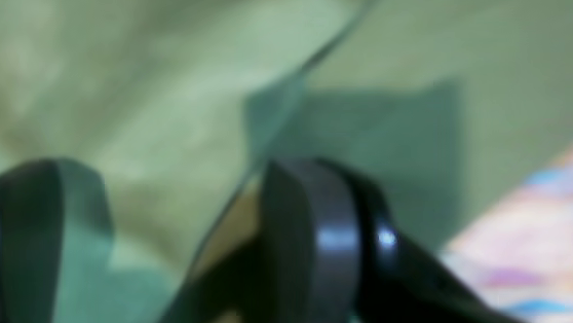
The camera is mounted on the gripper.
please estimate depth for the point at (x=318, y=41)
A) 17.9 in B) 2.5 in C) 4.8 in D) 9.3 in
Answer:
C)
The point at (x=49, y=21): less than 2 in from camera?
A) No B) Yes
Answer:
A)
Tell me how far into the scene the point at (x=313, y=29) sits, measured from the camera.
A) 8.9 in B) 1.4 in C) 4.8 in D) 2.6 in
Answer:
C)
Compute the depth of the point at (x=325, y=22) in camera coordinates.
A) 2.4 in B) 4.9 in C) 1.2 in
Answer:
B)
